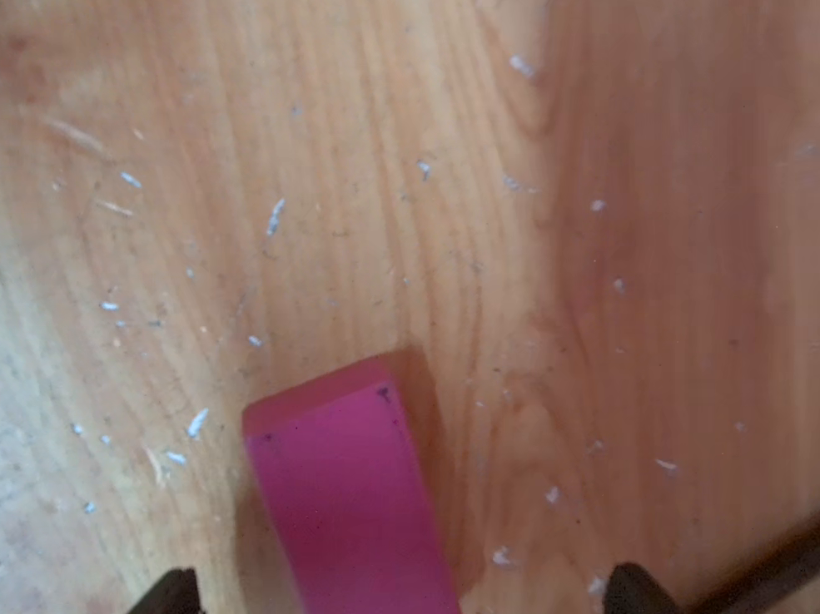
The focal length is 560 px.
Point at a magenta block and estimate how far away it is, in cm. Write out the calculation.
Position in the image: (330, 447)
Edge pixels: (291, 568), (433, 517)
Size in the image = sqrt((433 - 291)**2 + (568 - 517)**2) = 151 px
Physical size ~ 2.7 cm
Distance = focal length * physical size / size in the image = 560 * 2.7 / 151 = 10.0 cm
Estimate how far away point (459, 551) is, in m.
0.126
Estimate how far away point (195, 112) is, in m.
0.102
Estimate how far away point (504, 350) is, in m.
0.123
